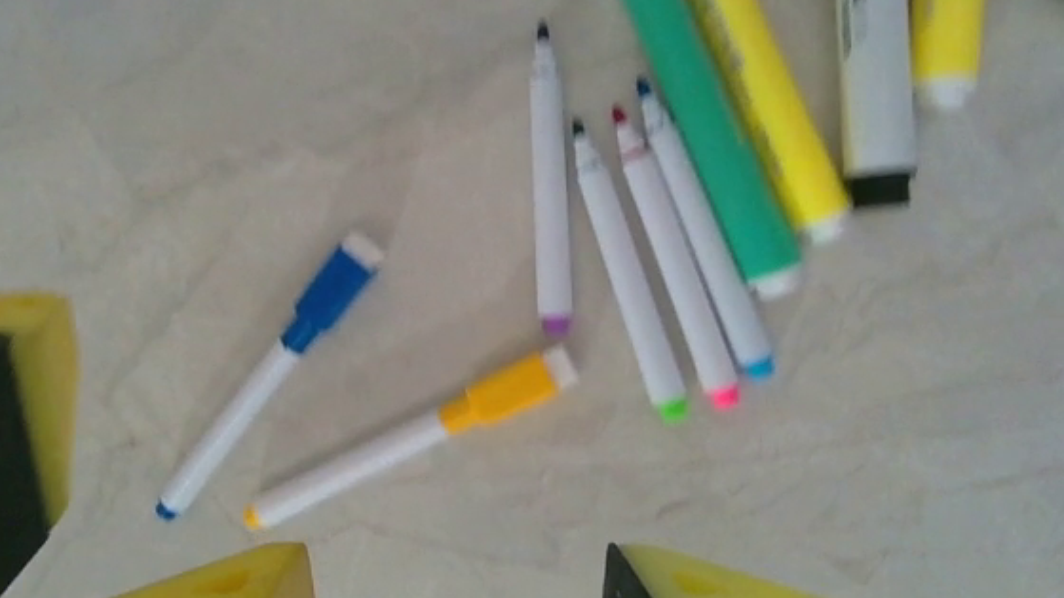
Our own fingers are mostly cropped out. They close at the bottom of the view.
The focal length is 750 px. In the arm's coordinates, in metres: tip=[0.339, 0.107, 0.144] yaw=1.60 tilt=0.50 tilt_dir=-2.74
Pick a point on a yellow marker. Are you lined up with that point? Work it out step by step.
Yellow marker: pixel (732, 21)
Where the gripper would land: (542, 420)
Gap right in the image ≈ 0.051 m
Gap up in the image ≈ 0.108 m
Image right, in the arm's axes = (cos(yaw), sin(yaw)) = (cos(1.60), sin(1.60)) = (-0.029, 1.000)
Image up, in the arm's axes = (-sin(yaw), cos(yaw)) = (-1.000, -0.029)
Move = gap right × image right + gap up × image up = 0.051 × (-0.029, 1.000) + 0.108 × (-1.000, -0.029) = (-0.109, 0.048) m
New position = tip + move = (0.339, 0.107) + (-0.109, 0.048) = (0.230, 0.155) m
Length of the move = √((-0.109)² + 0.048²) = 0.119 m
Lined up (within 0.02 m)? 0.119 ≥ 0.02, so no
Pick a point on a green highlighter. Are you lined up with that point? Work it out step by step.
Green highlighter: pixel (762, 240)
Where the gripper would land: (542, 420)
Gap right in the image ≈ 0.058 m
Gap up in the image ≈ 0.050 m
Image right, in the arm's axes = (cos(yaw), sin(yaw)) = (cos(1.60), sin(1.60)) = (-0.029, 1.000)
Image up, in the arm's axes = (-sin(yaw), cos(yaw)) = (-1.000, -0.029)
Move = gap right × image right + gap up × image up = 0.058 × (-0.029, 1.000) + 0.050 × (-1.000, -0.029) = (-0.052, 0.057) m
New position = tip + move = (0.339, 0.107) + (-0.052, 0.057) = (0.287, 0.164) m
Length of the move = √((-0.052)² + 0.057²) = 0.077 m
Lined up (within 0.02 m)? 0.077 ≥ 0.02, so no
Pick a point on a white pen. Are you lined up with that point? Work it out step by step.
White pen: pixel (652, 198)
Where the gripper would land: (542, 420)
Gap right in the image ≈ 0.031 m
Gap up in the image ≈ 0.063 m
Image right, in the arm's axes = (cos(yaw), sin(yaw)) = (cos(1.60), sin(1.60)) = (-0.029, 1.000)
Image up, in the arm's axes = (-sin(yaw), cos(yaw)) = (-1.000, -0.029)
Move = gap right × image right + gap up × image up = 0.031 × (-0.029, 1.000) + 0.063 × (-1.000, -0.029) = (-0.064, 0.029) m
New position = tip + move = (0.339, 0.107) + (-0.064, 0.029) = (0.275, 0.136) m
Length of the move = √((-0.064)² + 0.029²) = 0.070 m
Lined up (within 0.02 m)? 0.070 ≥ 0.02, so no
